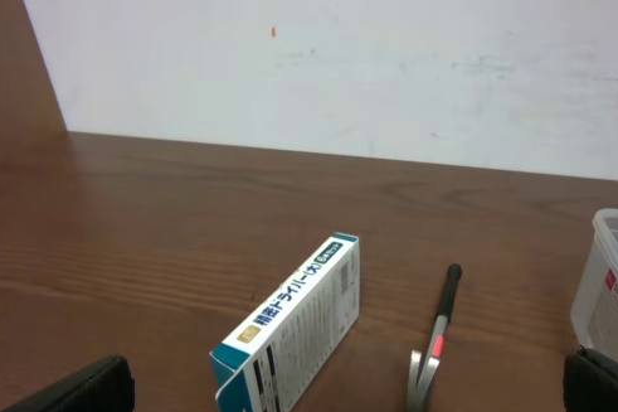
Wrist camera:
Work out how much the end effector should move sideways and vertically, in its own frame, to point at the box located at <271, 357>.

4.9 cm left / 9.2 cm down

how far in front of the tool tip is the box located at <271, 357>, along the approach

10.1 cm

